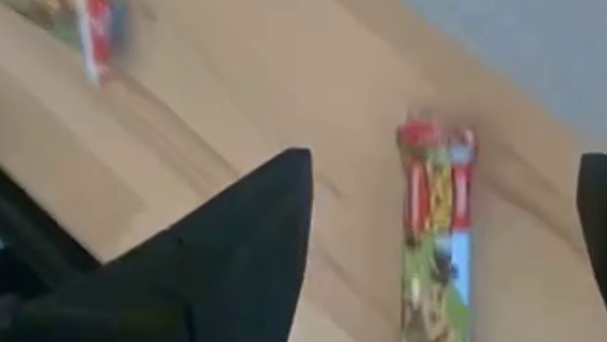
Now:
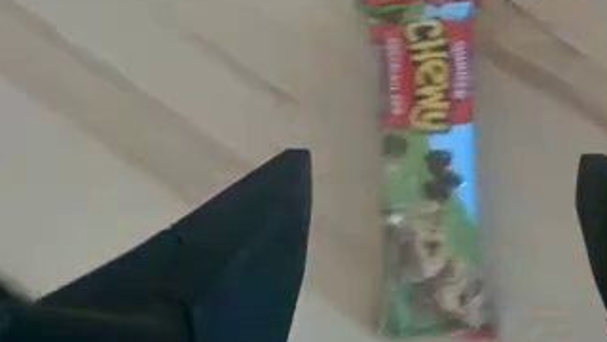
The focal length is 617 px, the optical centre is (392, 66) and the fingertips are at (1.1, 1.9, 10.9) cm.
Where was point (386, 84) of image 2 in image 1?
[410, 198]
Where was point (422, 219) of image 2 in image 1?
[428, 296]
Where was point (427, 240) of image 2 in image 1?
[431, 312]
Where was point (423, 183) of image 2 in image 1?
[430, 270]
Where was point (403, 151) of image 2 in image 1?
[418, 246]
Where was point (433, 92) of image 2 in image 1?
[442, 208]
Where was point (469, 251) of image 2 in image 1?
[461, 327]
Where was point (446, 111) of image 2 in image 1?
[450, 222]
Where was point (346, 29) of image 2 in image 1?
[387, 155]
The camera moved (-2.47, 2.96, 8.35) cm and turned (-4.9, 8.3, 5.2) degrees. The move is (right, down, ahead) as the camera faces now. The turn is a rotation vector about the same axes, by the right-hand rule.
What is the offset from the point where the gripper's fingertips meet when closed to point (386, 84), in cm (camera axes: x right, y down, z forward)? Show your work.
In image 1: (410, 198)
Lens distortion: small
Corrected for the turn = (410, 198) rotated by (4.9, -8.3, -5.2) degrees = (330, 146)
Shift in y = 146 − 84 = 62 px
Pixels from centre = 146 − 66 = 80 px
Depth = (focal length × move down − pixels from centre × move ahead) / shift = (617 × 2.96 − 80 × 8.35) / 62 = (1826.32 − 668) / 62 = 1158.32 / 62 = 18.7 cm
Right of the camera = (x − centre x) × depth / focal length = (386 − 392) × 18.7 / 617 = -0.2 cm
Down from the camera = (y − centre y) × depth / focal length = (84 − 66) × 18.7 / 617 = 0.5 cm
From the fingertips = (right, down, depth) − fingertips = (-0.2, 0.5, 18.7) − (1.1, 1.9, 10.9) = (-1.3, -1.4, 7.8) cm
Between the fingers? no
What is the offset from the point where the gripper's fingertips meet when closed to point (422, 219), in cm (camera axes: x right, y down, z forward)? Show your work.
In image 1: (428, 296)
Lens distortion: small
Corrected for the turn = (428, 296) rotated by (4.9, -8.3, -5.2) degrees = (357, 238)
Shift in x = 357 − 422 = -65 px
Pixels from centre = 357 − 392 = -35 px
Depth = (focal length × move right − pixels from centre × move ahead) / shift = (617 × (-2.47) − (-35) × 8.35) / (-65) = (-1523.99 − (-292.25)) / (-65) = -1231.74 / (-65) = 18.9 cm
Right of the camera = (x − centre x) × depth / focal length = (422 − 392) × 18.9 / 617 = 0.9 cm
Down from the camera = (y − centre y) × depth / focal length = (219 − 66) × 18.9 / 617 = 4.7 cm
From the fingertips = (right, down, depth) − fingertips = (0.9, 4.7, 18.9) − (1.1, 1.9, 10.9) = (-0.2, 2.8, 8.0) cm
Between the fingers? no
